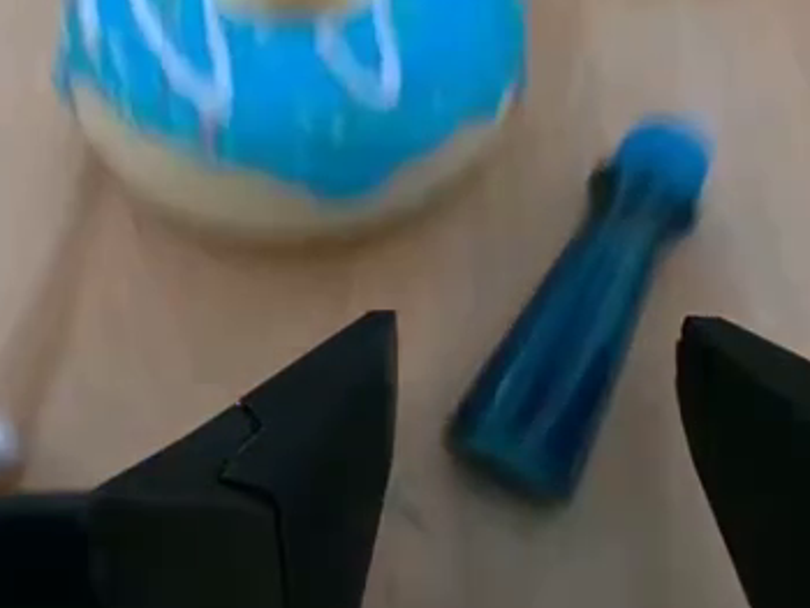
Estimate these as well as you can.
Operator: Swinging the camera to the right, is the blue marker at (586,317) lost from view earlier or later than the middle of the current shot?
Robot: later
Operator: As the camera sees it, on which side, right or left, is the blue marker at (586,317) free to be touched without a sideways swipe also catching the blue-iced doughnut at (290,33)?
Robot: right
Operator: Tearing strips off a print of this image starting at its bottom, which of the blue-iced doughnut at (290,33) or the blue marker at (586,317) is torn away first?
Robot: the blue marker
